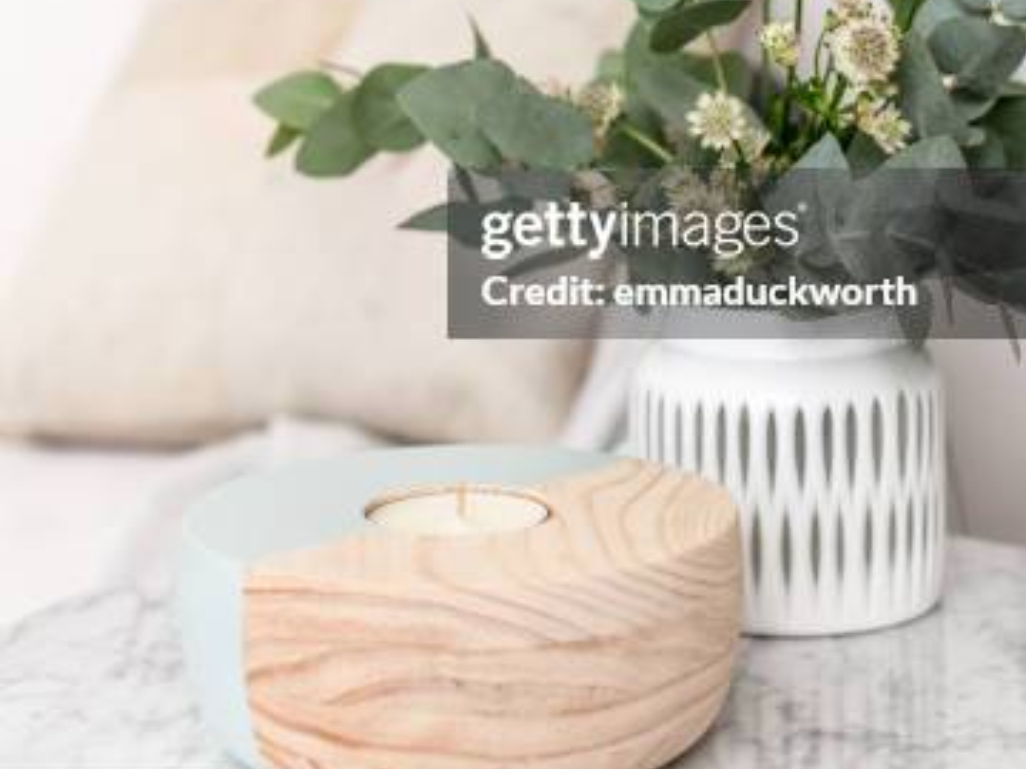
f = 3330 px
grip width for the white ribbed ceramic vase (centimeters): 6.1
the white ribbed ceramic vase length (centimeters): 9.0
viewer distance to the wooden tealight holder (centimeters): 70.9
